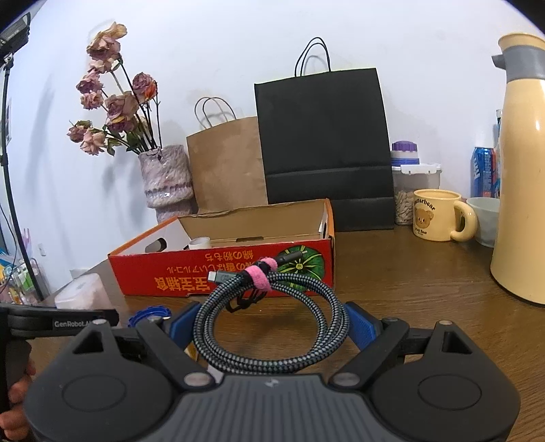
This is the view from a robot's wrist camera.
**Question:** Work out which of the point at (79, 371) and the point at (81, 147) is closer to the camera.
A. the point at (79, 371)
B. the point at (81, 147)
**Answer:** A.

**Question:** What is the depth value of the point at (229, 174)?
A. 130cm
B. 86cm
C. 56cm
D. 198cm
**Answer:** C.

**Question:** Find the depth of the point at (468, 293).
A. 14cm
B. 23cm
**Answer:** B.

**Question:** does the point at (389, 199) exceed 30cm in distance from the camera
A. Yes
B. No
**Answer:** A.

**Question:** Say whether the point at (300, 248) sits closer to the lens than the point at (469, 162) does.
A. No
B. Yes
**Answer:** B.

